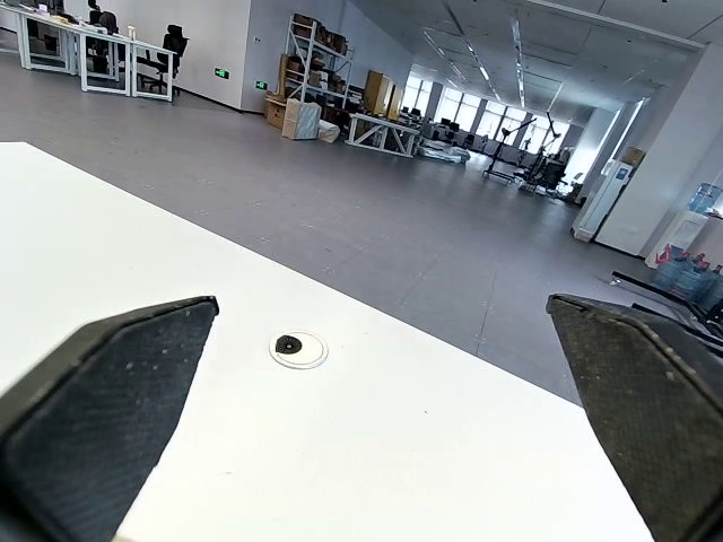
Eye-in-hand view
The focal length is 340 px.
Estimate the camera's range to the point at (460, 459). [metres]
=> Close to 0.302 m.
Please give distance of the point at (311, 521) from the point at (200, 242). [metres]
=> They're about 0.403 m apart.
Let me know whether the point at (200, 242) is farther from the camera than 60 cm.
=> no
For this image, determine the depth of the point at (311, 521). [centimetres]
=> Looks like 23.0 cm.
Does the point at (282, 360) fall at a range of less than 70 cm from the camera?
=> yes
